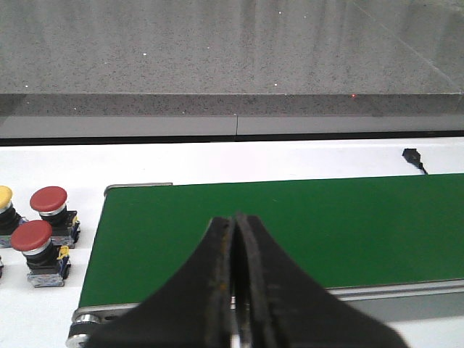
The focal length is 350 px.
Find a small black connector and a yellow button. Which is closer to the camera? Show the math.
Small black connector: pixel (411, 155), depth: about 59.8 cm
Yellow button: pixel (5, 191), depth: about 40.2 cm
Comparison: 40.2 < 59.8
Closer: yellow button
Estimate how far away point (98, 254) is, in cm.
35.1
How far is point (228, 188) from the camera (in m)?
0.431
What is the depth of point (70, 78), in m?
0.569
